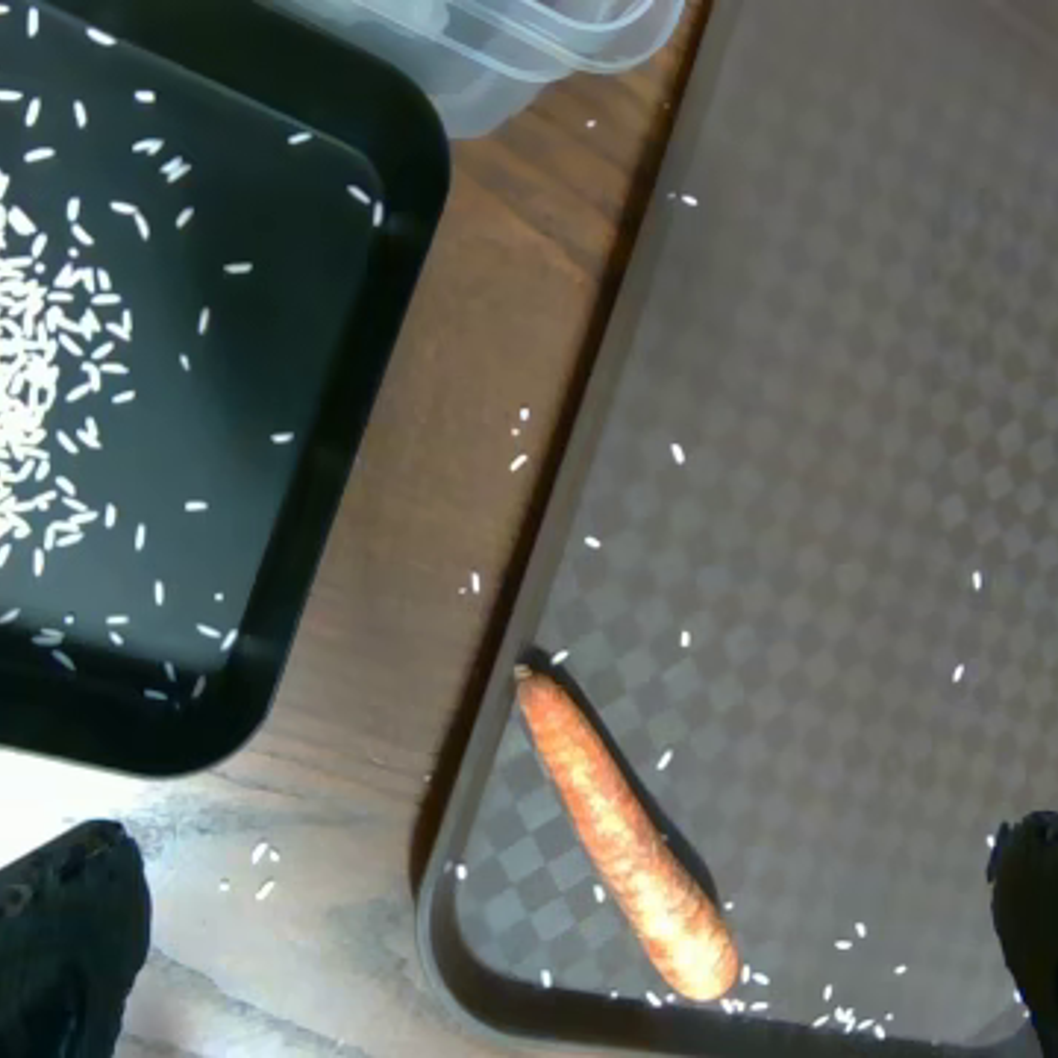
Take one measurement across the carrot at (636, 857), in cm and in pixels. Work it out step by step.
Physical span ≈ 12.6 cm
Opposite edges: (520, 667), (719, 993)
Apparent span = √((719 - 520)² + (993 - 667)²) = 382 px
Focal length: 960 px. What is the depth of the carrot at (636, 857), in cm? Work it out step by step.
Depth = focal length × physical span / apparent span = 960 × 12.6 / 382 = 31.7 cm
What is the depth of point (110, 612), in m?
0.258
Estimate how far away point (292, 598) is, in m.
0.259
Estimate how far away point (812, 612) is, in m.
0.339
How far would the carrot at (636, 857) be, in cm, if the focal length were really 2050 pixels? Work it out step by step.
Depth = focal length × physical span / apparent span = 2050 × 12.6 / 382 = 67.6 cm
